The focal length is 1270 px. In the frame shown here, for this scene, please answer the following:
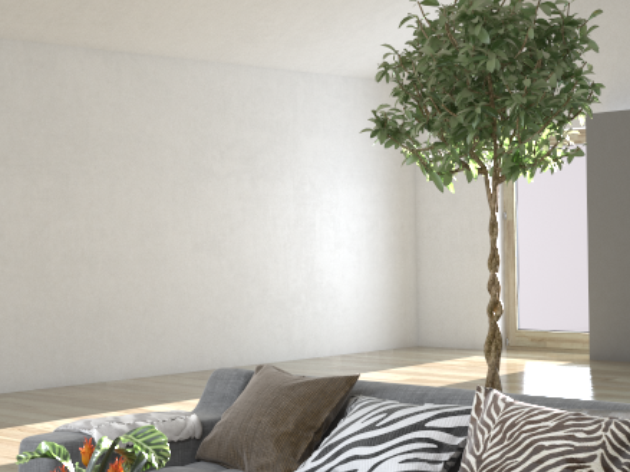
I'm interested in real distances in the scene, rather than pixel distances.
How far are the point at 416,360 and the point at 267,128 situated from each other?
8.47 ft

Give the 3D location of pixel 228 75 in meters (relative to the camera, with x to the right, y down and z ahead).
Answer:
(-0.79, -1.46, 11.62)

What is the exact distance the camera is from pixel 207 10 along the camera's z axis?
10.5 m

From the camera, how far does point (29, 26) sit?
9851mm

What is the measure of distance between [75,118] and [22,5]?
1192 mm

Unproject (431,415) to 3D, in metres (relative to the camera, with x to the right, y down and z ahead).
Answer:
(0.33, 0.52, 3.67)

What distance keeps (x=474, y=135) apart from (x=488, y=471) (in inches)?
51.0

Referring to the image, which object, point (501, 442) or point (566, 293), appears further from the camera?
point (566, 293)

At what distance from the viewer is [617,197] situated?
11.5 m

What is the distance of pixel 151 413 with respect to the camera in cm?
429

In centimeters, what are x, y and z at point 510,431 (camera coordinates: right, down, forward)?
(50, 50, 325)

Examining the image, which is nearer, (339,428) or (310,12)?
(339,428)

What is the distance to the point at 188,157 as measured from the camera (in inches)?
443

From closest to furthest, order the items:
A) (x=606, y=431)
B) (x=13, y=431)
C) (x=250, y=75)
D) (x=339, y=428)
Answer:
(x=606, y=431) < (x=339, y=428) < (x=13, y=431) < (x=250, y=75)

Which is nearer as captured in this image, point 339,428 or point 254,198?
point 339,428

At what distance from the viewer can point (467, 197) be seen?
1304 centimetres

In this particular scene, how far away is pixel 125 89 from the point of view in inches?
424

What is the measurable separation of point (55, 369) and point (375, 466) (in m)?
7.00

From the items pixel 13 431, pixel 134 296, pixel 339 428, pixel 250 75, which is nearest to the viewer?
pixel 339 428

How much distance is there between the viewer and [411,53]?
173 inches

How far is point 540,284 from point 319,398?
896cm

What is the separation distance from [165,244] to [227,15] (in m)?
2.04

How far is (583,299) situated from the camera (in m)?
12.3
